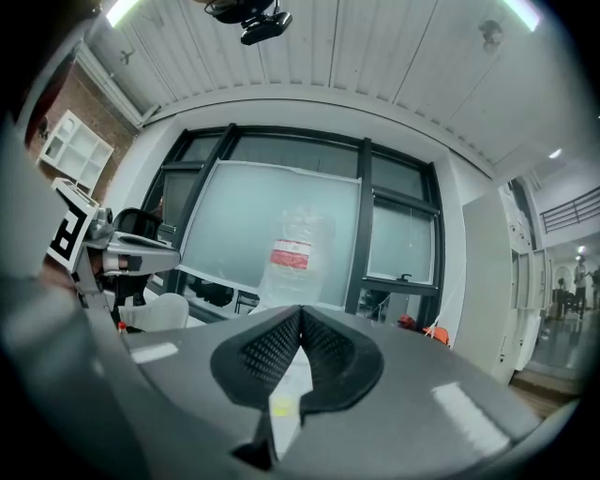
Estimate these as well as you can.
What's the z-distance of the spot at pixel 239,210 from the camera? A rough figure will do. 4 feet
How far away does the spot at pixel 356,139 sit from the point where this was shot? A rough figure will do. 5 feet
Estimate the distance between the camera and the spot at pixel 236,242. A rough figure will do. 4 feet
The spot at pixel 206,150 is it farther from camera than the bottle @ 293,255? Yes
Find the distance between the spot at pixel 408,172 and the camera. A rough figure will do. 5 feet
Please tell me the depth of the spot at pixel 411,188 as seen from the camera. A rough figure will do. 5 feet
